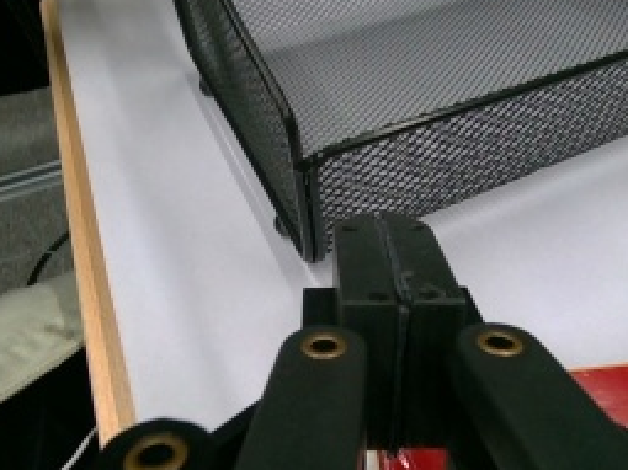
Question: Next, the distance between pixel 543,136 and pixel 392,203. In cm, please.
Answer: 6.8 cm

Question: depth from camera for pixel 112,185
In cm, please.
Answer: 24.5 cm

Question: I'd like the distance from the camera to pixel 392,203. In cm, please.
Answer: 19.5 cm

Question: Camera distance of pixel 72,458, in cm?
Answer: 20.1 cm

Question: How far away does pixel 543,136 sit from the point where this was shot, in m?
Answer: 0.206 m

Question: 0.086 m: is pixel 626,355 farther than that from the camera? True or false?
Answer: true

